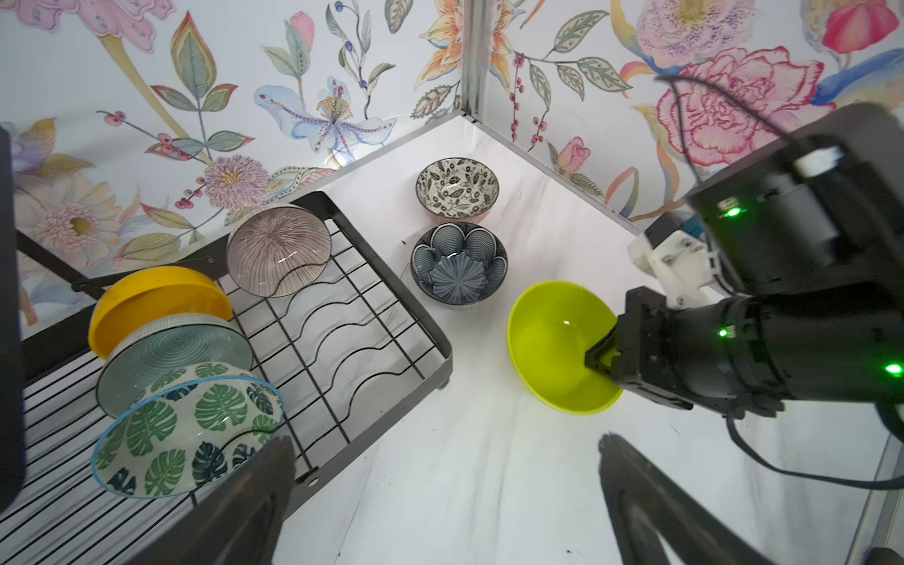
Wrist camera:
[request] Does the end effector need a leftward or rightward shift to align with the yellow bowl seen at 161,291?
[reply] Left!
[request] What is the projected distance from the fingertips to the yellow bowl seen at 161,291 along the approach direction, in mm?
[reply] The yellow bowl seen at 161,291 is 203 mm ahead.
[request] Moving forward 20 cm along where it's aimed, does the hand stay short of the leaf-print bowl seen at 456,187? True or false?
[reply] true
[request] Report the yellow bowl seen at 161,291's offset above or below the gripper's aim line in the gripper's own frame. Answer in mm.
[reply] It's 59 mm down.
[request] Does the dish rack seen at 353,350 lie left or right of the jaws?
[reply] Left, no doubt.
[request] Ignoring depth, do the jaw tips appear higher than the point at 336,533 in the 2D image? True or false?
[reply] True.
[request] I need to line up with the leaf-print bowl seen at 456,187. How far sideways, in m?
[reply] It comes to 0.021 m right.
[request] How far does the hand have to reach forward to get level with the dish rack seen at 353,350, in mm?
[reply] It's 224 mm.
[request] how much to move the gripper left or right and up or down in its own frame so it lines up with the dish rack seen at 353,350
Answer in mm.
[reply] The gripper should go 102 mm left and 143 mm down.
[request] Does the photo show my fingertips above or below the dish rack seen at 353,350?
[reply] The fingertips appear below the dish rack seen at 353,350 in the photo.
